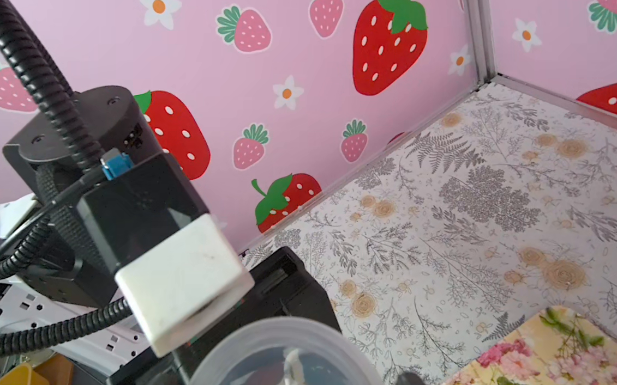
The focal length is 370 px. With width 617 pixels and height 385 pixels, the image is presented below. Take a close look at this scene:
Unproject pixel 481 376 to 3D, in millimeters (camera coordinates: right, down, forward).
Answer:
(205, 205, 455)

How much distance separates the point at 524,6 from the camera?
2.232 feet

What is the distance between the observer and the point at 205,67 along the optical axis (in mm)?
625

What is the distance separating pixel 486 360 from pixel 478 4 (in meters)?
0.621

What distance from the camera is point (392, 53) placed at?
75.3 centimetres

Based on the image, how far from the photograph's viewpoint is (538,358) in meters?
0.446

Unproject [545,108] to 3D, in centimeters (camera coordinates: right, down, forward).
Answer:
(42.5, -14.2, 69.2)

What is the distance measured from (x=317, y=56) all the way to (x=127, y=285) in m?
0.651

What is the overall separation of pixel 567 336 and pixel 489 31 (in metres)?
0.577

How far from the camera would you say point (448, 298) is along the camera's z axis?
0.538 meters

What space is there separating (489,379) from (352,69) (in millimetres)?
535

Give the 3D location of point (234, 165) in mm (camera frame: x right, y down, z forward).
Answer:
(-154, -52, 736)

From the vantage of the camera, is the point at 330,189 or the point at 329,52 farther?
the point at 330,189

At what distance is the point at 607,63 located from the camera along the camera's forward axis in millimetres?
606

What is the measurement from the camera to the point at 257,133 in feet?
2.377

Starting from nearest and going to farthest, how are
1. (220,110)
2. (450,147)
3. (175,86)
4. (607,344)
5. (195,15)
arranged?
1. (607,344)
2. (195,15)
3. (175,86)
4. (220,110)
5. (450,147)

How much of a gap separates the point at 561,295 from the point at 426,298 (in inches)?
6.34

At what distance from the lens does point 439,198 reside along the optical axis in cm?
66.1

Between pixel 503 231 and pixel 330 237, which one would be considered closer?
pixel 503 231

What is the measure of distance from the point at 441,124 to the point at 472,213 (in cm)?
23.4

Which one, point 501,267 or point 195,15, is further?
point 195,15

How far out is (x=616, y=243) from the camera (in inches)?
19.62

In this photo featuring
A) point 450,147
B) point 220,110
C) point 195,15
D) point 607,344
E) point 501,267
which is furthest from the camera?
point 450,147
